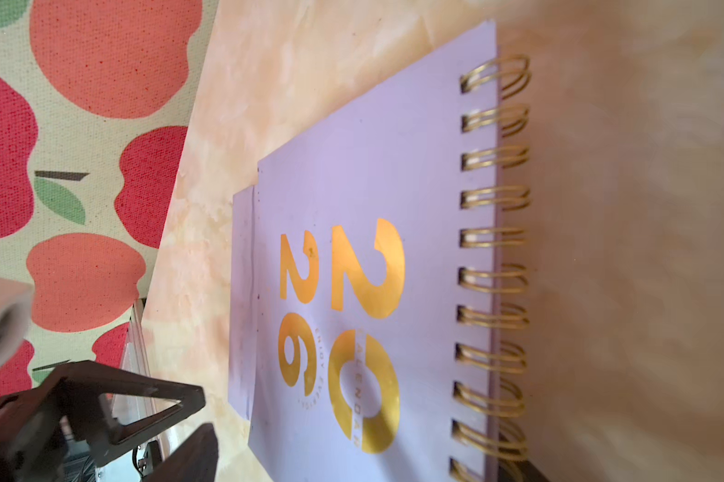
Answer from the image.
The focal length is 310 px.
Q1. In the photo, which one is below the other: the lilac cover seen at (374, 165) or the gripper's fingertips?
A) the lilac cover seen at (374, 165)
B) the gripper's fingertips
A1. B) the gripper's fingertips

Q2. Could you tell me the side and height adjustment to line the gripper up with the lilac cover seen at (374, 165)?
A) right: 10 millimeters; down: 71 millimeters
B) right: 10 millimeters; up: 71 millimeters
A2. B) right: 10 millimeters; up: 71 millimeters

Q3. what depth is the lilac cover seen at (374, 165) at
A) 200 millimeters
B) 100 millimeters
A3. B) 100 millimeters

